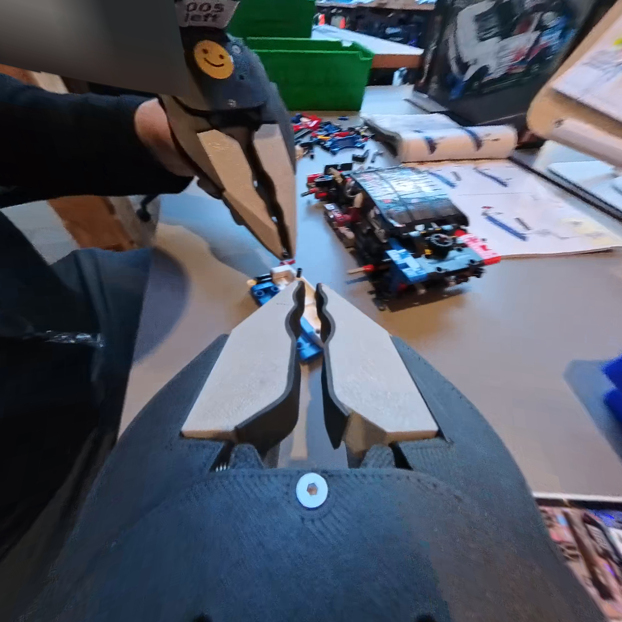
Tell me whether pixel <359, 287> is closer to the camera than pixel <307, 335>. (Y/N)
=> N
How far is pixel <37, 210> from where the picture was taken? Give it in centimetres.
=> 150.9 centimeters
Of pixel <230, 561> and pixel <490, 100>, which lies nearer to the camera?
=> pixel <230, 561>
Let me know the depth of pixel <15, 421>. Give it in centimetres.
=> 18.6 centimeters
